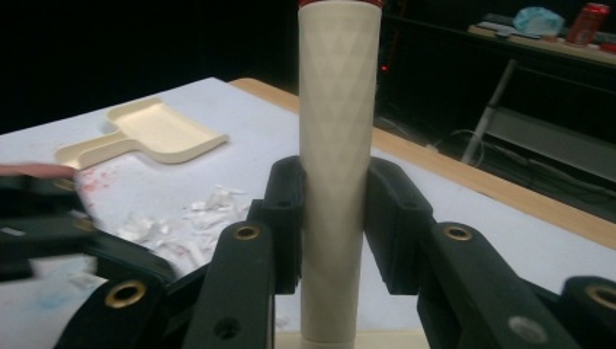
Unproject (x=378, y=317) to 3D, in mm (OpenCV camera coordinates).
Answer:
(59, 120, 262)

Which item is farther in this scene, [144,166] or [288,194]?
[144,166]

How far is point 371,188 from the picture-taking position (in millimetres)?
94

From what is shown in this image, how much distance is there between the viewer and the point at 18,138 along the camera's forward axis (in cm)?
41.4

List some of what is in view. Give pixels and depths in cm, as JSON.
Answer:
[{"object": "brush handle", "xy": [337, 146], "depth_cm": 8.8}]

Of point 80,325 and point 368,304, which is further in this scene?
point 368,304

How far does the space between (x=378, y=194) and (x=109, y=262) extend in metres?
0.114

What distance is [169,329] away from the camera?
0.202 ft

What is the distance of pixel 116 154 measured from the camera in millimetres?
402

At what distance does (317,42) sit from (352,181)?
39mm

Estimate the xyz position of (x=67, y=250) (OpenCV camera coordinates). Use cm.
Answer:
(-9.6, 3.1, 12.5)

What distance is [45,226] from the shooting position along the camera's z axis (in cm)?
12.5

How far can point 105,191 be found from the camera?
1.152 ft

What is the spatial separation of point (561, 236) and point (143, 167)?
1.661 ft

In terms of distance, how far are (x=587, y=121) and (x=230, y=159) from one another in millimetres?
1528

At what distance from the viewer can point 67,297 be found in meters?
0.251

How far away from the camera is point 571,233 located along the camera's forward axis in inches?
15.12

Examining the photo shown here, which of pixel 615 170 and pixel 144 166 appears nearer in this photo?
pixel 144 166
